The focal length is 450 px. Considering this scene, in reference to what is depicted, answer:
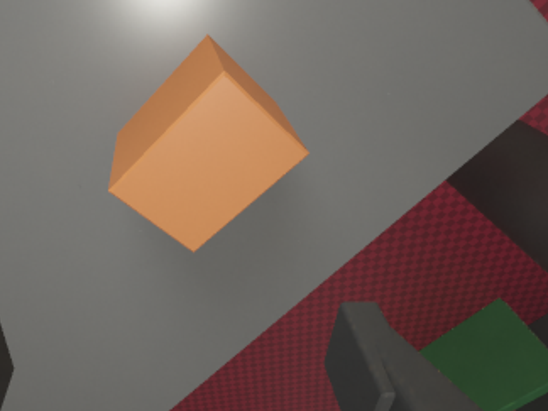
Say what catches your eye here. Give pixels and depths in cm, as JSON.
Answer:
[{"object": "block", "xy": [202, 147], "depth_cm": 20.2}]

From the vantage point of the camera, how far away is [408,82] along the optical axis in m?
0.29

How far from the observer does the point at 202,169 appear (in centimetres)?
20.8

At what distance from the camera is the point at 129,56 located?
0.24 m

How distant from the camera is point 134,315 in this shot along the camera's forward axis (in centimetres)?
34.4

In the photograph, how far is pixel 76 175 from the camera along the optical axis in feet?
0.88

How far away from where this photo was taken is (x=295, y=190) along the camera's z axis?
1.027ft

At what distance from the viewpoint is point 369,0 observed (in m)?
0.26
